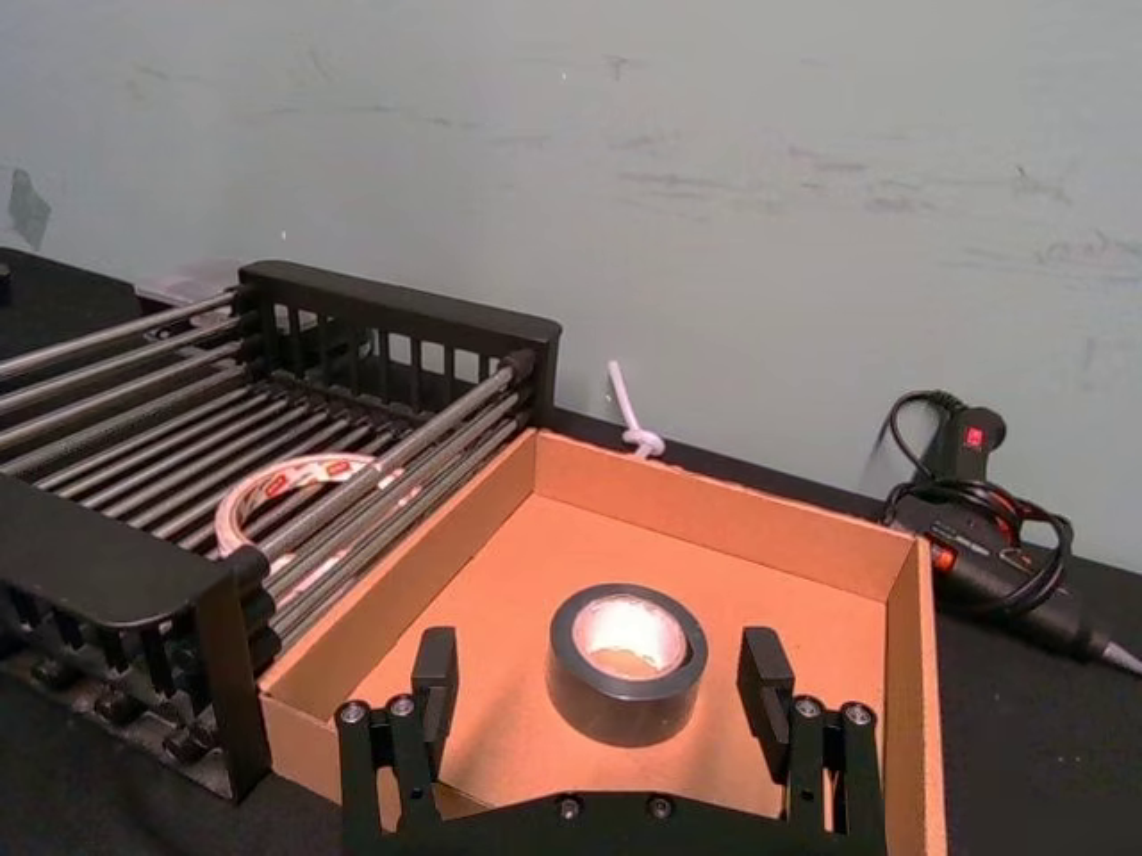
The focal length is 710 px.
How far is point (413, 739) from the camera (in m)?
0.149
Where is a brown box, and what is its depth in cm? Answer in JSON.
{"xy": [564, 516], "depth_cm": 37.7}
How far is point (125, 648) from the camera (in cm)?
24.0
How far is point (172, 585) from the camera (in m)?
0.185
